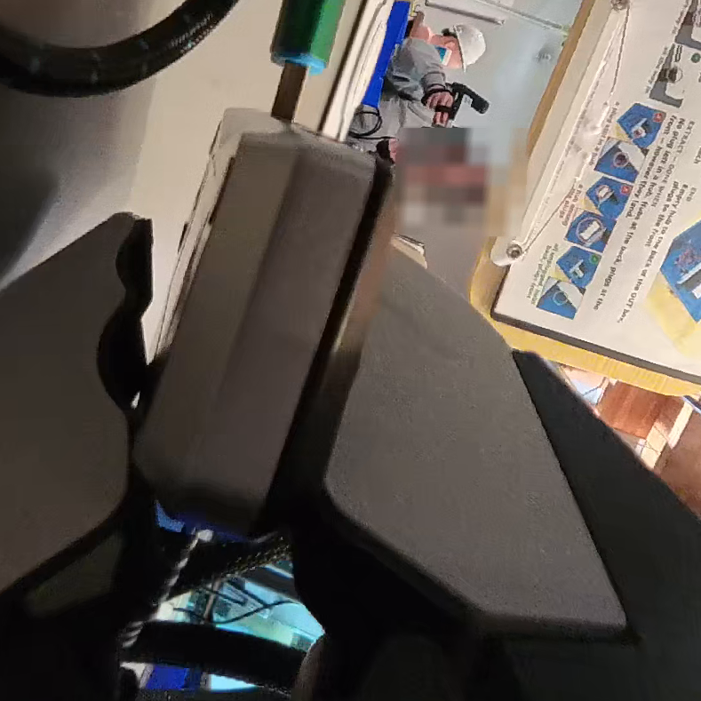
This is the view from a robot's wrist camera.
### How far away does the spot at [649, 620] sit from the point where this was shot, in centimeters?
7.1 centimeters

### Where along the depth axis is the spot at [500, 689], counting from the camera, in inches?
2.7 inches

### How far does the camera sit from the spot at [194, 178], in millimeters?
206 millimeters

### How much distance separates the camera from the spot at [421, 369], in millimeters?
94 millimeters

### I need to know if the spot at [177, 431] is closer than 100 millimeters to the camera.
Yes

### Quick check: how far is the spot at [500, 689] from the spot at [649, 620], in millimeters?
15 millimeters

